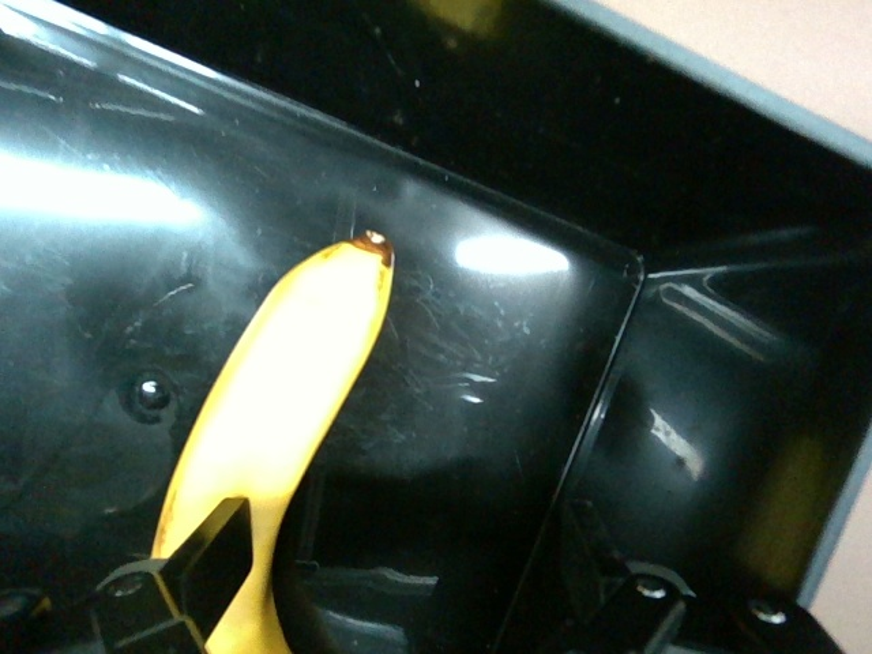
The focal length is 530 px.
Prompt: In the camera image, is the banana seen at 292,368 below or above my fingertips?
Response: The banana seen at 292,368 appears above the fingertips in the camera image.

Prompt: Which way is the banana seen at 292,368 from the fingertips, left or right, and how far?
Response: Just about 3.1 centimetres left.

